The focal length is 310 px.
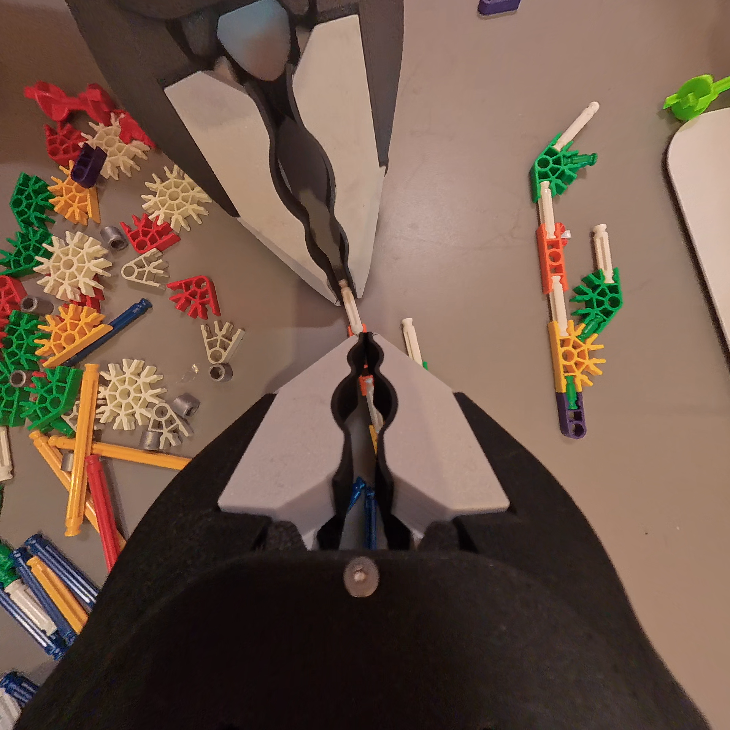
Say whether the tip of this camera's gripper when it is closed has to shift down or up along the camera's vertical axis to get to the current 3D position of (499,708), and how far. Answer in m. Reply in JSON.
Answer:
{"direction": "down", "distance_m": 0.057}

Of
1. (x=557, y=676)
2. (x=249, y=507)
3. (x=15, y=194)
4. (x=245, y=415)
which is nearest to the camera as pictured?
(x=557, y=676)

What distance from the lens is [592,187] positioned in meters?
0.173

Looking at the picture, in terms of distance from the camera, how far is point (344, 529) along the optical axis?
6.29 inches

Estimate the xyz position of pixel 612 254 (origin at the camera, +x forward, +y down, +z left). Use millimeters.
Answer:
(169, -61, -137)

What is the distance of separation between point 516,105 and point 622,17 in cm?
8.5

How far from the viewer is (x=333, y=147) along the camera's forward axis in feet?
0.368

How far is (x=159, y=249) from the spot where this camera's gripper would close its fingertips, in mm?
131

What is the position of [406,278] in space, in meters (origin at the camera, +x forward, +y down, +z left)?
(0.172, -0.048, -0.023)

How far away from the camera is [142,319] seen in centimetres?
17.4

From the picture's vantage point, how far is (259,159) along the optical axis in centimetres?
11.0

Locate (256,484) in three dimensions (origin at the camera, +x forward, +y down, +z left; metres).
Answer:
(0.068, 0.026, 0.024)

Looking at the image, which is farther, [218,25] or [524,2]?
[524,2]

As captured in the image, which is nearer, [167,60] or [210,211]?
[167,60]

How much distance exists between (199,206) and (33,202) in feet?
0.320

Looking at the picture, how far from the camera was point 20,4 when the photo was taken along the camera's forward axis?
196 mm

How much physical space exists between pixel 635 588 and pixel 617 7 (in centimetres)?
32.7

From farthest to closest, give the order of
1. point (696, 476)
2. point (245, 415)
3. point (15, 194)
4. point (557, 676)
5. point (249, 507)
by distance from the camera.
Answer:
point (15, 194)
point (696, 476)
point (245, 415)
point (249, 507)
point (557, 676)

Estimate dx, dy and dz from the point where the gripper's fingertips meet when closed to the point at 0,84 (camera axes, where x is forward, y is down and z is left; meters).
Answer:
(0.038, -0.159, 0.227)

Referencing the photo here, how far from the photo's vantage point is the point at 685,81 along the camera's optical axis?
0.177m

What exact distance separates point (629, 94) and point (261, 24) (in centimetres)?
20.8

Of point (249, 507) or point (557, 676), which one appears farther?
point (249, 507)

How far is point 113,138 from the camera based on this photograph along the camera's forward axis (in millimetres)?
179

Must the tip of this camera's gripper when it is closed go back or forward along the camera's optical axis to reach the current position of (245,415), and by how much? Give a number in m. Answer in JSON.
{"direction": "back", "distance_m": 0.066}

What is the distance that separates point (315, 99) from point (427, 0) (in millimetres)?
169

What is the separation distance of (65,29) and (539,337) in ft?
1.134

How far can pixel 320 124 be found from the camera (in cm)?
10.7
